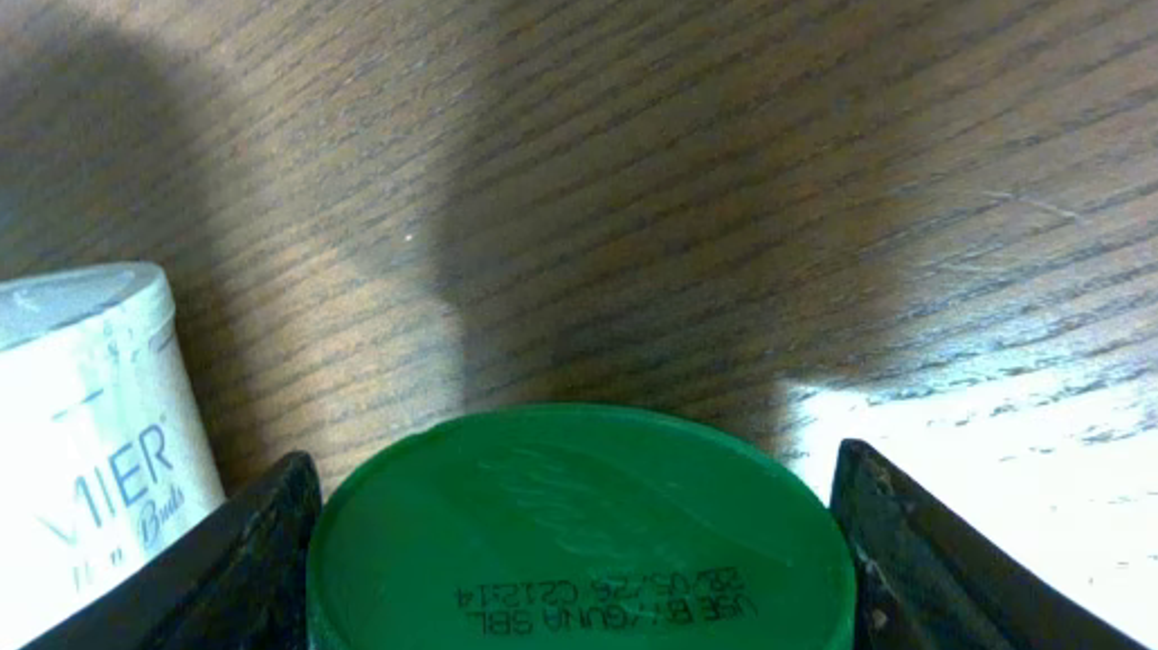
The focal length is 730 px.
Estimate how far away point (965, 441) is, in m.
0.108
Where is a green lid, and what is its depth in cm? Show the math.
Pixel: (563, 529)
Edge pixels: (315, 530), (837, 530)
Size in pixels = 837 - 315 = 522 px
True size ~ 6.0 cm
Distance = focal length * true size / size in pixels = 730 * 6.0 / 522 = 8.4 cm
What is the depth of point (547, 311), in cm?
12.2
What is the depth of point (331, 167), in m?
0.127
